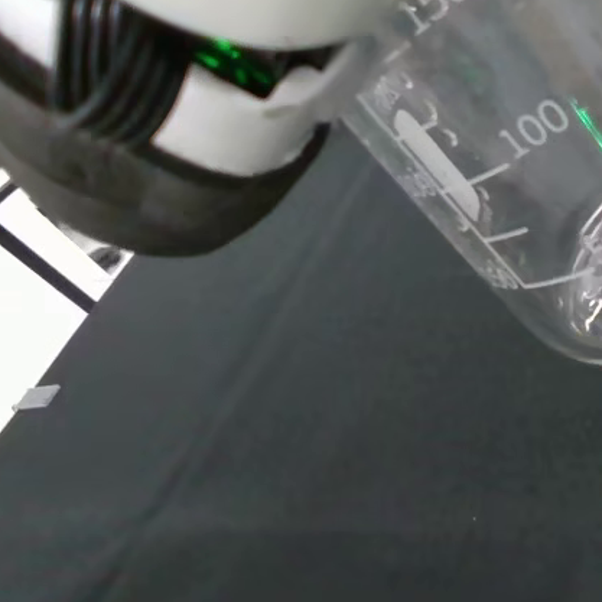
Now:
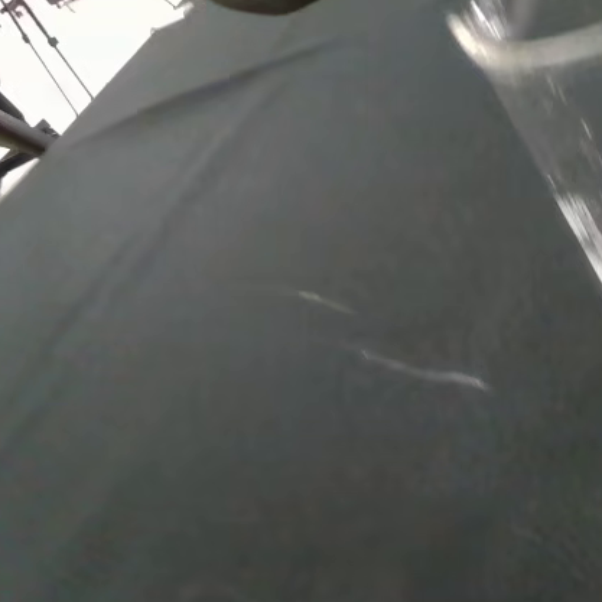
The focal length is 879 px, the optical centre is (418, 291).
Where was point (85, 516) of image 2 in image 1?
[336, 442]
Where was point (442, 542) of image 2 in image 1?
out of view
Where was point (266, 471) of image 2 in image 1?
[491, 398]
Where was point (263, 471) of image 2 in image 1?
[489, 398]
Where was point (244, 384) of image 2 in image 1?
[455, 339]
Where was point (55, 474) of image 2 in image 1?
[298, 416]
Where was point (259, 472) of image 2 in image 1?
[485, 399]
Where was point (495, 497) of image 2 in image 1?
out of view
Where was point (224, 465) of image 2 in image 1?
[452, 397]
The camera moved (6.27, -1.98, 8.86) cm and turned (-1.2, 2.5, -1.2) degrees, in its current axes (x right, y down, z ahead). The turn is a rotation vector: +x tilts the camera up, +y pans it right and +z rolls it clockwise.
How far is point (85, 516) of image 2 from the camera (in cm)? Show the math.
Same point in image 1: (336, 442)
Lens distortion: small
With the camera's turn undone = (336, 442) rotated by (1.2, -2.5, 1.2) degrees = (295, 422)
Disparity in x = 295 - 85 = 210 px
Pixels from centre = 295 - 418 = -123 px
Depth = (focal length * move right - pixels from centre * move ahead) / disparity = (879 * 6.27 - (-123) * 8.86) / 210 = (5511.33 - (-1089.78)) / 210 = 6601.11 / 210 = 31.4 cm
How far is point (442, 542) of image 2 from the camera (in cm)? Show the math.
Same point in image 1: out of view, so can't triangulate
Estimated depth: about 22.7 cm
